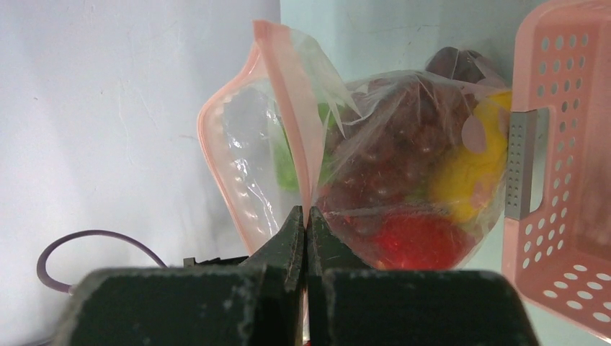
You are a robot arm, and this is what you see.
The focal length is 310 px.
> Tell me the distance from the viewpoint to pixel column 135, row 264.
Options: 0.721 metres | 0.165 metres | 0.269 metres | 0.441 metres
0.721 metres
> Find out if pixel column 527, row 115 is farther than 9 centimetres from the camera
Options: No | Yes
Yes
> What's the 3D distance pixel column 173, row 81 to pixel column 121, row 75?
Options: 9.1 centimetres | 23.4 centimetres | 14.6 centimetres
9.1 centimetres
